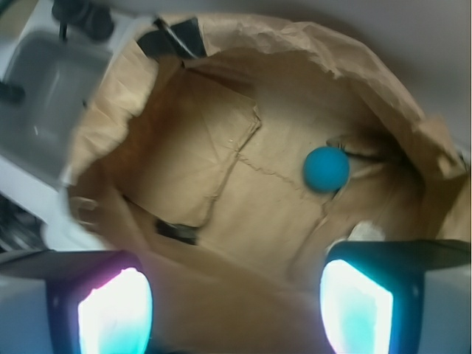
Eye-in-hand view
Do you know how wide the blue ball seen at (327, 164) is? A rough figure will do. 4 cm
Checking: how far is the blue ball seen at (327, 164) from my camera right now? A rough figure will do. 20 cm
